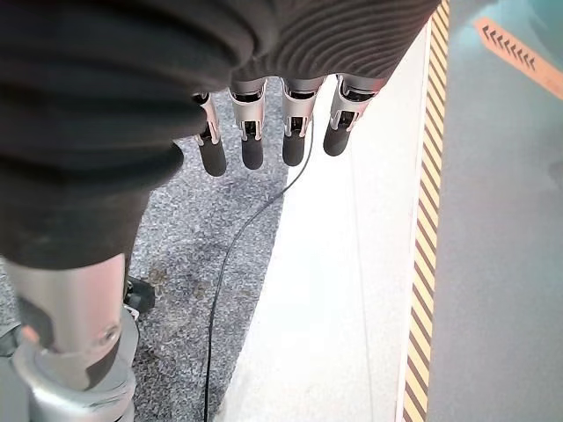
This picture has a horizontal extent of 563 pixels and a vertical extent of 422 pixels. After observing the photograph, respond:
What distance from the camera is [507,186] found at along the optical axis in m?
0.968

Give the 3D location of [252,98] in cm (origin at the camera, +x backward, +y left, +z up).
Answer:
(-13.1, 0.8, 6.0)

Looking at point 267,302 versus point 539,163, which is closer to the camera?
point 267,302

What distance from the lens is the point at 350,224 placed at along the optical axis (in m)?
0.724

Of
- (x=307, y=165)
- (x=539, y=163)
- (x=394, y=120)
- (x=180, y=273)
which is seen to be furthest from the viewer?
(x=539, y=163)

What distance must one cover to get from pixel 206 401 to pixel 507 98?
4.725 ft

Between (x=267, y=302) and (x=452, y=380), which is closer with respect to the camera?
(x=267, y=302)

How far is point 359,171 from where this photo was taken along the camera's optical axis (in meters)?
0.771

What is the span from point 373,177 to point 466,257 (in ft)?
1.278

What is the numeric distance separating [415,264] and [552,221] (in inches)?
26.56

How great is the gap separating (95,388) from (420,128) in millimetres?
1031

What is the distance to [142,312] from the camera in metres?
0.497

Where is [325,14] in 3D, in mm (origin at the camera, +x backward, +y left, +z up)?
(-70, -14, 54)

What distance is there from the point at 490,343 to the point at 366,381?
0.439m

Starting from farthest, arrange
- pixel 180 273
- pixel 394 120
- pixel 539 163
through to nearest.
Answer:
pixel 539 163 → pixel 394 120 → pixel 180 273

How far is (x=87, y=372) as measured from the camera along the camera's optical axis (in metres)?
0.137

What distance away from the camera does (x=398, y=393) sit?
692mm

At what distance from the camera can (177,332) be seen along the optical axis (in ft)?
1.726

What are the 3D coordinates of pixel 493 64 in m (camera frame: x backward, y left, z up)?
(-1.098, -0.893, 0.646)

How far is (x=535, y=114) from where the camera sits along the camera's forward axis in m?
1.106

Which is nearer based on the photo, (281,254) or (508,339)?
(281,254)

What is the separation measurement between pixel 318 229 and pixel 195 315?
0.342 m

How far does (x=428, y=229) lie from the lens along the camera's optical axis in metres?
0.826
